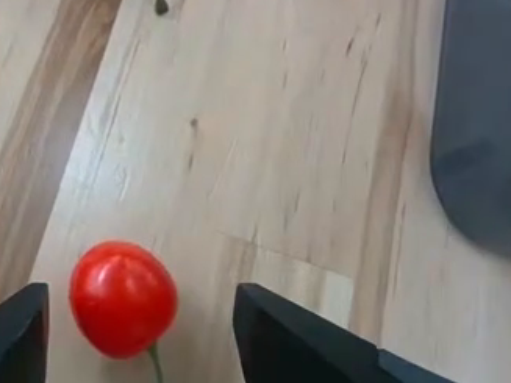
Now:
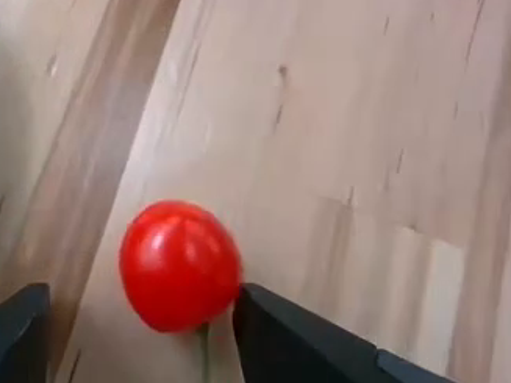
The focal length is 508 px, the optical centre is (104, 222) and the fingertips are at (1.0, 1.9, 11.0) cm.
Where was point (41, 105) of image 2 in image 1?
out of view
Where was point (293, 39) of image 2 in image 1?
[203, 95]
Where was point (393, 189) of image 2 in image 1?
[290, 228]
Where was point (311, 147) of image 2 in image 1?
[220, 191]
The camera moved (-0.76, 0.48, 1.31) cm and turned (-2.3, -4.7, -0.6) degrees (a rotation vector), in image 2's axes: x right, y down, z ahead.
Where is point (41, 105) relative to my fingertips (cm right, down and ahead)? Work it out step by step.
Match in image 1: out of view, so can't triangulate
Estimated depth ≈ 11.9 cm
Right of the camera = (x − centre x) × depth ÷ focal length = (41 − 104) × 11.9 ÷ 508 = -1.5 cm
Down from the camera = (y − centre y) × depth ÷ focal length = (105 − 222) × 11.9 ÷ 508 = -2.7 cm
Offset = (right, down, depth) − fingertips = (-1.5, -2.7, 11.9) − (1.0, 1.9, 11.0) = (-2.5, -4.6, 0.9) cm
Would closing now pinch that exact spot? no
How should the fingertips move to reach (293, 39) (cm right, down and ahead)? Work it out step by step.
Match in image 1: (203, 95)
Lens distortion: small
Corrected for the turn = (203, 95) rotated by (2.3, 4.7, 0.6) degrees = (250, 72)
Shift in x = 250 − 293 = -43 px
Pixels from centre = 250 − 104 = 146 px
Depth = (focal length × move right − pixels from centre × move ahead) ÷ shift = (508 × (-0.76) − 146 × 1.31) ÷ (-43) = (-386.08 − 191.26) ÷ (-43) = -577.34 ÷ (-43) = 13.4 cm
Right of the camera = (x − centre x) × depth ÷ focal length = (293 − 104) × 13.4 ÷ 508 = 5.0 cm
Down from the camera = (y − centre y) × depth ÷ focal length = (39 − 222) × 13.4 ÷ 508 = -4.8 cm
Offset = (right, down, depth) − fingertips = (5.0, -4.8, 13.4) − (1.0, 1.9, 11.0) = (4.0, -6.7, 2.4) cm
Would closing now pinch that exact spot? no
